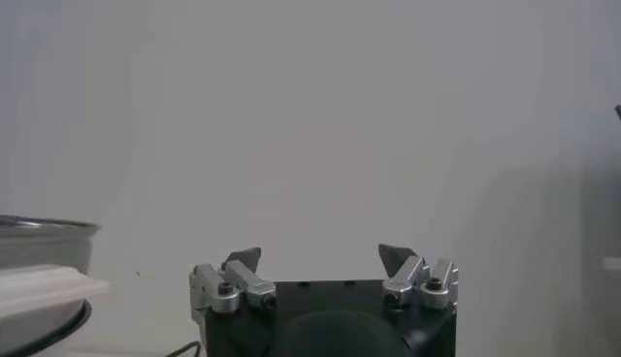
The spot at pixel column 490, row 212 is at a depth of 21.9in.
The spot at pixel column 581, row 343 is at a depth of 20.9in.
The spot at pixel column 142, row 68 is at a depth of 23.5in.
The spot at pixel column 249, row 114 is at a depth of 22.9in.
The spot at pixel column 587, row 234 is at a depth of 21.7in.
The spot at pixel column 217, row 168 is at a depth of 22.6in.
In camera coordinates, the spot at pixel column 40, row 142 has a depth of 23.0in.
